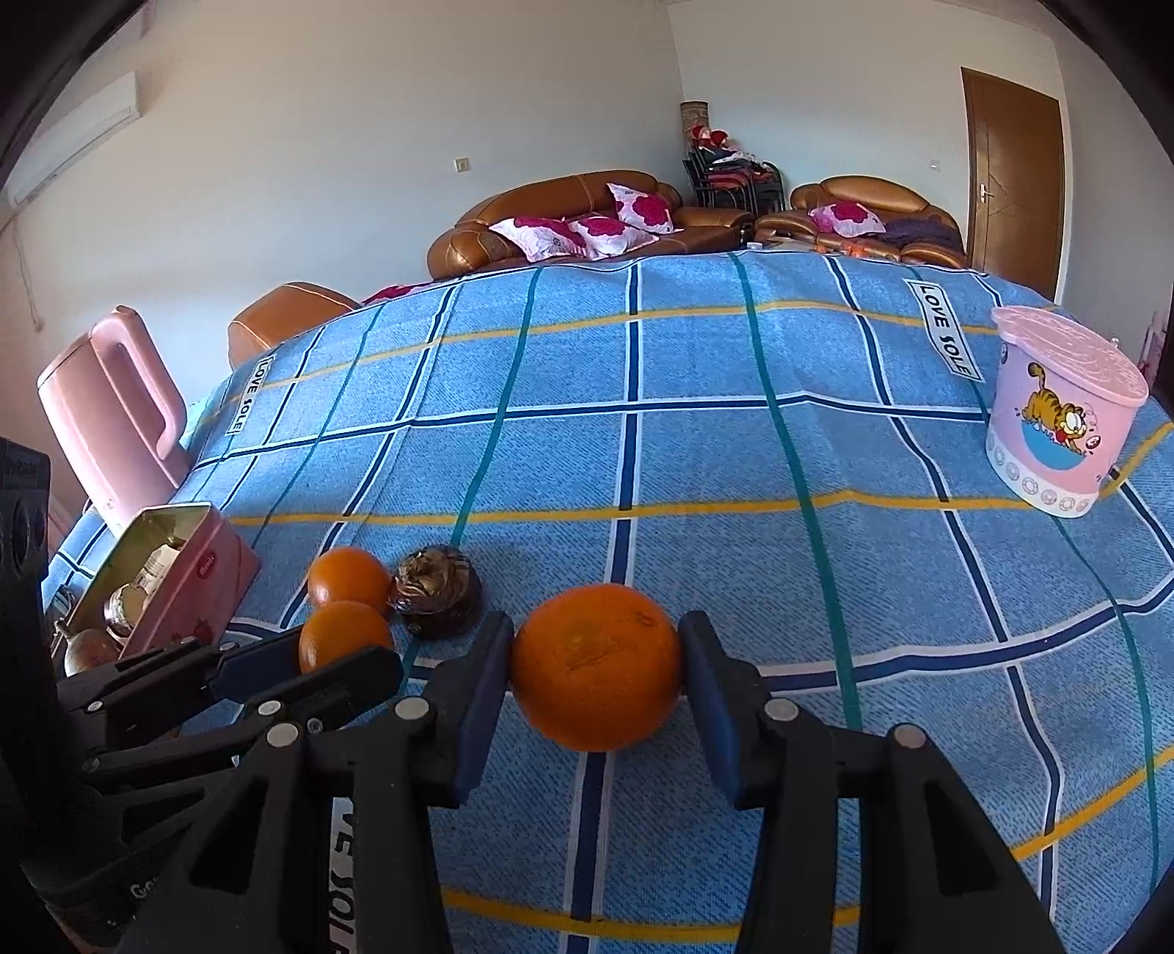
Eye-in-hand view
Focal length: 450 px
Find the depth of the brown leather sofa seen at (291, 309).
about 94.9 centimetres
